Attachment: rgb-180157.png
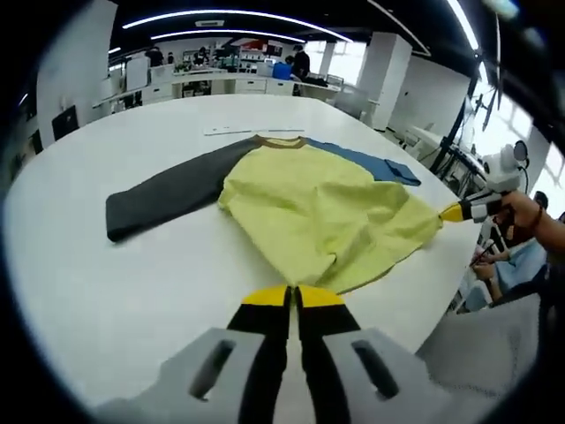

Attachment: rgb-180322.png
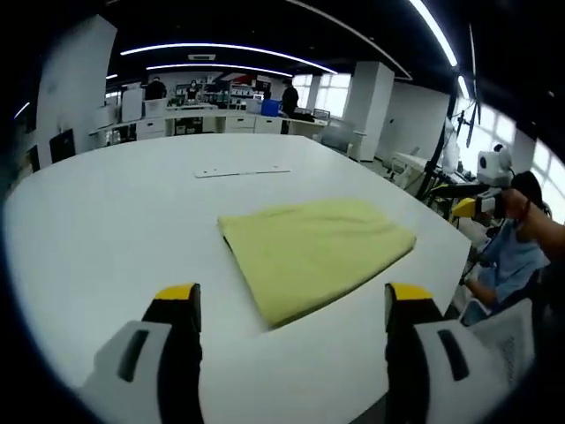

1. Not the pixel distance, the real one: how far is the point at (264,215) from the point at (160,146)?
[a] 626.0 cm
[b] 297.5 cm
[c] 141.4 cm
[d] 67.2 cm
d
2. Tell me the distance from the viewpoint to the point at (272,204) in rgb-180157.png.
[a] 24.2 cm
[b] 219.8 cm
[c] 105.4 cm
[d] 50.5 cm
a
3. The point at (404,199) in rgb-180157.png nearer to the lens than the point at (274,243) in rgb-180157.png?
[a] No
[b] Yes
a
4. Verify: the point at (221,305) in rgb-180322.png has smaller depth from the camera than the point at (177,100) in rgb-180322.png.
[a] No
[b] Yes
b
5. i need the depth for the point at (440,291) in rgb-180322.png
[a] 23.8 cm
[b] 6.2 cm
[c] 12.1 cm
a
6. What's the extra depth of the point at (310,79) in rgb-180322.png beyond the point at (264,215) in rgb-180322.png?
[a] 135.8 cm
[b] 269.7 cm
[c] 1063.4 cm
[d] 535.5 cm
d
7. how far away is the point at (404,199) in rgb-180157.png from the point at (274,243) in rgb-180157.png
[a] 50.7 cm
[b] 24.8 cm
b
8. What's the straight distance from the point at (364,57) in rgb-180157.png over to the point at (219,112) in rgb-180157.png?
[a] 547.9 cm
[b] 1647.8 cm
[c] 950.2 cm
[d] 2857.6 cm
a
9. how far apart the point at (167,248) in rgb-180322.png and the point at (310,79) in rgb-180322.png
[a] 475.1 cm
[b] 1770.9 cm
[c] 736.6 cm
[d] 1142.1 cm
c
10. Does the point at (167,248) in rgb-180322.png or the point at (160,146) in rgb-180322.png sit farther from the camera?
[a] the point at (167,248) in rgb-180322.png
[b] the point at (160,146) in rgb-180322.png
b
